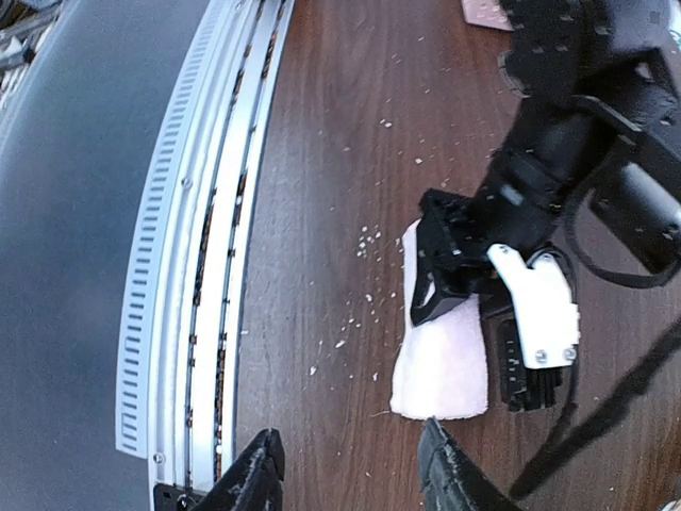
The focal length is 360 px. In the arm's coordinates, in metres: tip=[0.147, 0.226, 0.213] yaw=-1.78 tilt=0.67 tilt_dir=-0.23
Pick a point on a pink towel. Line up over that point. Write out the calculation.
Pink towel: at (441, 367)
Going straight down, the gripper lands at: (347, 380)
Error right in the picture: about 0.064 m
Error up in the picture: about 0.013 m
Picture right, in the arm's axes = (cos(yaw), sin(yaw)) = (cos(-1.78), sin(-1.78)) = (-0.208, -0.978)
Picture up, in the arm's axes = (-sin(yaw), cos(yaw)) = (0.978, -0.208)
Move = error right * picture right + error up * picture up = 0.064 * (-0.208, -0.978) + 0.013 * (0.978, -0.208) = (-0.001, -0.065) m
New position = tip + move = (0.147, 0.226) + (-0.001, -0.065) = (0.146, 0.161) m
Distance to move = sqrt((-0.001)^2 + (-0.065)^2) = 0.065 m
Already lined up (within 0.02 m)? 0.065 >= 0.02, so no
